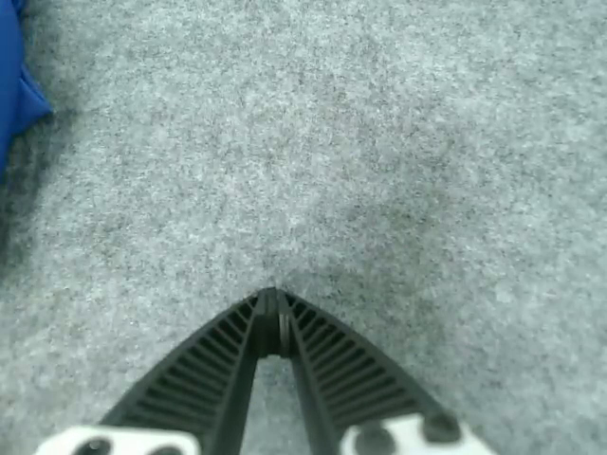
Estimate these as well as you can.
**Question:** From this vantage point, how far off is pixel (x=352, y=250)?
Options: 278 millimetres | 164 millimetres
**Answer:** 164 millimetres

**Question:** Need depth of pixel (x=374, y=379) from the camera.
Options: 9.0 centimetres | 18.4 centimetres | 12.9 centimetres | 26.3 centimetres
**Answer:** 9.0 centimetres

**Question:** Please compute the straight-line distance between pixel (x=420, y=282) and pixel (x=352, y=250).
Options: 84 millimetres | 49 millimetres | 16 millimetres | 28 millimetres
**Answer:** 28 millimetres

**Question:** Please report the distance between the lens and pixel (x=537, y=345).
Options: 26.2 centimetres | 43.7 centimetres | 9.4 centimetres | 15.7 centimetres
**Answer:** 15.7 centimetres

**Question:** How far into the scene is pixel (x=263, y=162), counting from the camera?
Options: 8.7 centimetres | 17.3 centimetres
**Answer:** 17.3 centimetres

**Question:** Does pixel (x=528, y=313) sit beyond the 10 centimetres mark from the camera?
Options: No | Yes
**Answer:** Yes

